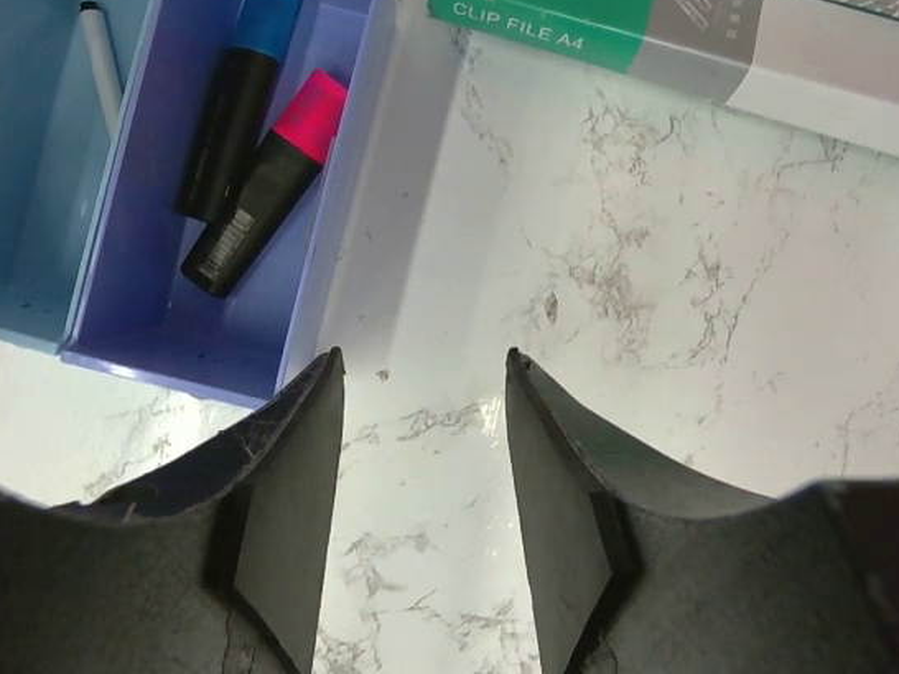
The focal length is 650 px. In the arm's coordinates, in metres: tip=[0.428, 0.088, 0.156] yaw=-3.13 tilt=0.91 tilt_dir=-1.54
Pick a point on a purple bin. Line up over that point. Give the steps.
Purple bin: at (147, 327)
Where the gripper would land: (434, 339)
Error right in the picture ≈ -0.121 m
Error up in the picture ≈ 0.006 m
Picture right, in the arm's axes = (cos(yaw), sin(yaw)) = (cos(-3.13), sin(-3.13)) = (-1.000, -0.012)
Picture up, in the arm's axes = (-sin(yaw), cos(yaw)) = (0.012, -1.000)
Move = error right × picture right + error up × picture up = -0.121 × (-1.000, -0.012) + 0.006 × (0.012, -1.000) = (0.121, -0.005) m
Goal = tip + move = (0.428, 0.088) + (0.121, -0.005) = (0.549, 0.083) m
Distance to move = √(0.121² + (-0.005)²) = 0.121 m
Lined up to begin with (within 0.02 m)? 0.121 ≥ 0.02, so no
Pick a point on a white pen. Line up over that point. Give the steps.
White pen: at (96, 30)
Where the gripper would land: (434, 339)
Error right in the picture ≈ -0.148 m
Error up in the picture ≈ 0.137 m
Picture right, in the arm's axes = (cos(yaw), sin(yaw)) = (cos(-3.13), sin(-3.13)) = (-1.000, -0.012)
Picture up, in the arm's axes = (-sin(yaw), cos(yaw)) = (0.012, -1.000)
Move = error right × picture right + error up × picture up = -0.148 × (-1.000, -0.012) + 0.137 × (0.012, -1.000) = (0.150, -0.135) m
Goal = tip + move = (0.428, 0.088) + (0.150, -0.135) = (0.578, -0.047) m
Distance to move = √(0.150² + (-0.135)²) = 0.202 m
Lined up to begin with (within 0.02 m)? 0.202 ≥ 0.02, so no
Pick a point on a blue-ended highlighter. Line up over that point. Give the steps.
Blue-ended highlighter: at (242, 84)
Where the gripper would land: (434, 339)
Error right in the picture ≈ -0.078 m
Error up in the picture ≈ 0.106 m
Picture right, in the arm's axes = (cos(yaw), sin(yaw)) = (cos(-3.13), sin(-3.13)) = (-1.000, -0.012)
Picture up, in the arm's axes = (-sin(yaw), cos(yaw)) = (0.012, -1.000)
Move = error right × picture right + error up × picture up = -0.078 × (-1.000, -0.012) + 0.106 × (0.012, -1.000) = (0.079, -0.105) m
Goal = tip + move = (0.428, 0.088) + (0.079, -0.105) = (0.507, -0.017) m
Distance to move = √(0.079² + (-0.105)²) = 0.131 m
Lined up to begin with (within 0.02 m)? 0.131 ≥ 0.02, so no
